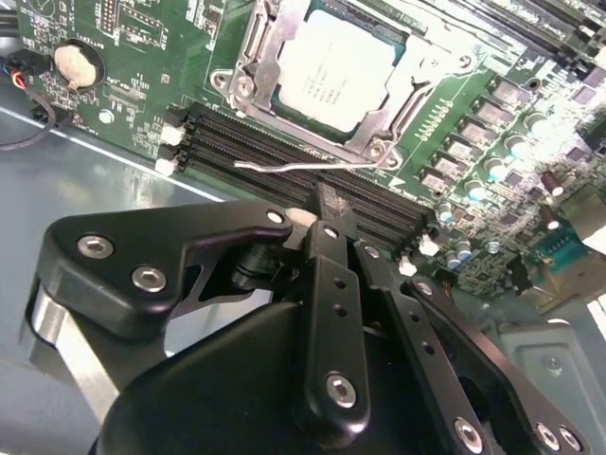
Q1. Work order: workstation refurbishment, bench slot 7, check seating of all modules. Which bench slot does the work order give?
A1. The work order gives bench slot 7.

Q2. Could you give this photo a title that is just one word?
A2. Hardware

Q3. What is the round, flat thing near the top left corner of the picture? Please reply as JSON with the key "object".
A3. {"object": "coin cell battery"}

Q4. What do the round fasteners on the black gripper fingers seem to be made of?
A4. They seem to be made of shiny metal.

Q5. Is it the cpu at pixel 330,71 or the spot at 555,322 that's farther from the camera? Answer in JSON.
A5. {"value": "spot at 555,322"}

